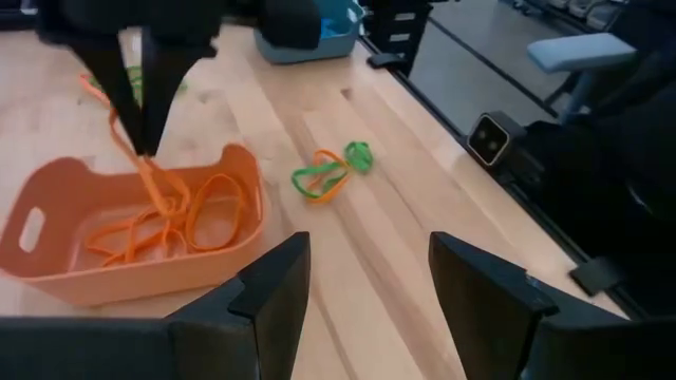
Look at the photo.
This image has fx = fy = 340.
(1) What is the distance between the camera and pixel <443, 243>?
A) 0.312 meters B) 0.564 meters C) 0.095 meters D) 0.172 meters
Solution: C
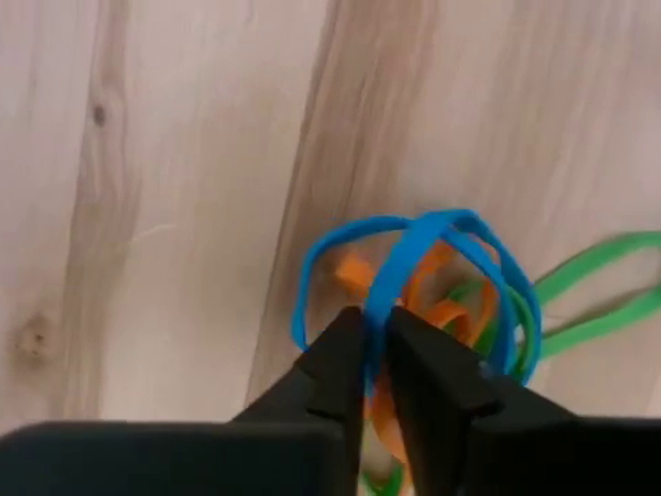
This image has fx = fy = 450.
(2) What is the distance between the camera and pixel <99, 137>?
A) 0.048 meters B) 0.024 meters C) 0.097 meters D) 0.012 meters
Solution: C
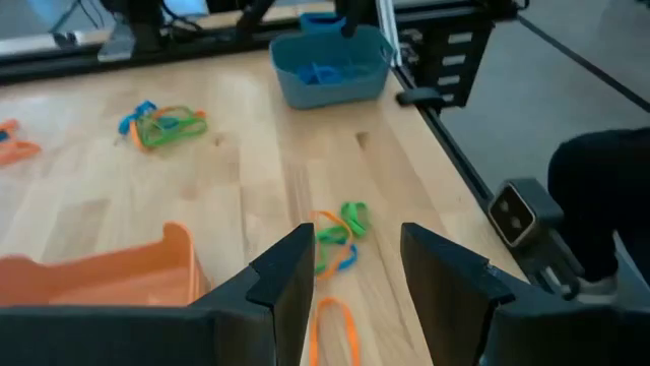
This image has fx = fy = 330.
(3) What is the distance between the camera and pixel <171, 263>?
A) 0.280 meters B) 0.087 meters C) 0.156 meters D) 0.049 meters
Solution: A
